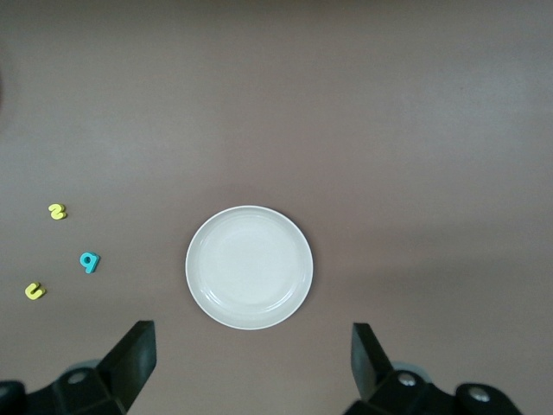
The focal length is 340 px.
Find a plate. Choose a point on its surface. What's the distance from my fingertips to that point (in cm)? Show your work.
Where the fingertips would meet: pixel (256, 330), depth ≈ 16.4 cm
Plate: pixel (248, 267), depth ≈ 54.0 cm
Forward = object depth − fingertip depth = 54.0 − 16.4 = 37.6 cm
Right of the fingertips ≈ -3.8 cm
Down from the fingertips ≈ 3.5 cm
Total distance = √(forward² + right² + down²) = √(37.6² + (-3.8)² + 3.5²) = 38.0 cm
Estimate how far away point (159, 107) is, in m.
0.521
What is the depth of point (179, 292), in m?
0.551
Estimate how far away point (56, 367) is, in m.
0.566
